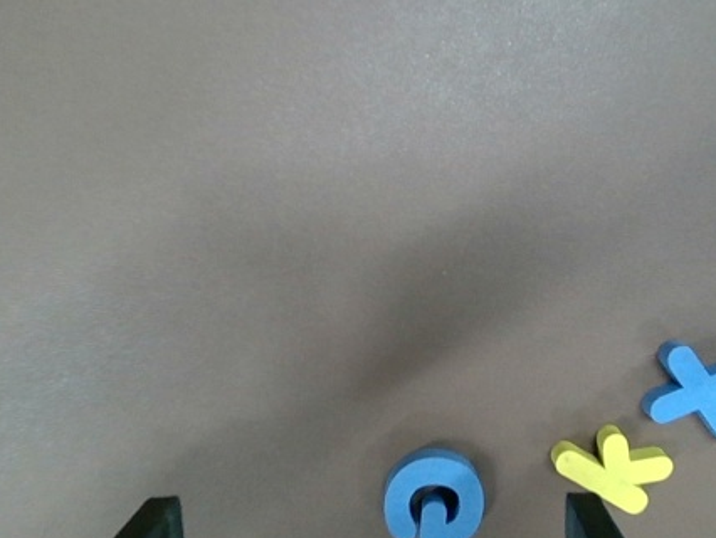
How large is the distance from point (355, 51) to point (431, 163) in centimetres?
3.9

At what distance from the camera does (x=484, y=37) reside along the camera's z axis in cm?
18.5

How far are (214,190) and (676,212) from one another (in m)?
0.140

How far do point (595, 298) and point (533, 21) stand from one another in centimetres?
8.5

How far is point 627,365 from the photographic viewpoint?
0.651 ft

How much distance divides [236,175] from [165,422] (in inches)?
3.24

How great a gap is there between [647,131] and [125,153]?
0.155m

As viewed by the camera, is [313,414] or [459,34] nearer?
[459,34]

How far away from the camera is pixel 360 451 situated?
8.28 inches

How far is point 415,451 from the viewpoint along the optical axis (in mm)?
209

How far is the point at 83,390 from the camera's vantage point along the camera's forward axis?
214 mm

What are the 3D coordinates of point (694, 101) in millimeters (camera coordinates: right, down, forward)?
(100, -49, 183)

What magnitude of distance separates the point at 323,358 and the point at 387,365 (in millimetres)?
20

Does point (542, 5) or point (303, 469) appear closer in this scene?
point (542, 5)

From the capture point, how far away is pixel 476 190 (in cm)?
19.3

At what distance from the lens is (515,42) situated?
18.5cm

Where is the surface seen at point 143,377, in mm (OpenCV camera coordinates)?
(-67, 34, 211)

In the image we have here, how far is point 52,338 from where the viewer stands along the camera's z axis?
0.694 ft

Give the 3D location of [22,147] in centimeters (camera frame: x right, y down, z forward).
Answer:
(-9.9, -3.6, 20.2)

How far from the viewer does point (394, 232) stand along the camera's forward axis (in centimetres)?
19.7
